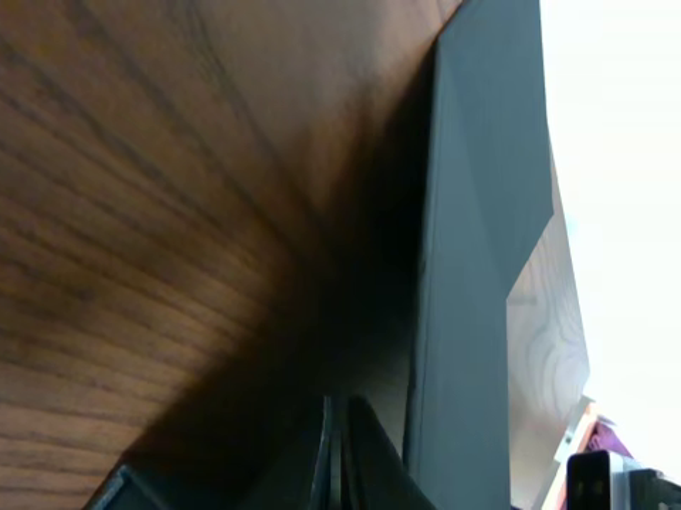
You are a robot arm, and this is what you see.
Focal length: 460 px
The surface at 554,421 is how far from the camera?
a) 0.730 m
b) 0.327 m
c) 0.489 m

a

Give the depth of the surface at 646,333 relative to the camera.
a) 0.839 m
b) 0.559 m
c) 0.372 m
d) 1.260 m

b

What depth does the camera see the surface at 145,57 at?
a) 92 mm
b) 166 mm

a

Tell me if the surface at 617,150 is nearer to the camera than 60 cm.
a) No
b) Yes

b

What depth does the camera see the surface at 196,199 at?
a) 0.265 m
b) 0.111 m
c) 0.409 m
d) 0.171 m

b

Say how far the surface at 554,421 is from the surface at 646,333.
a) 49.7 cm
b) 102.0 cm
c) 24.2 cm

c

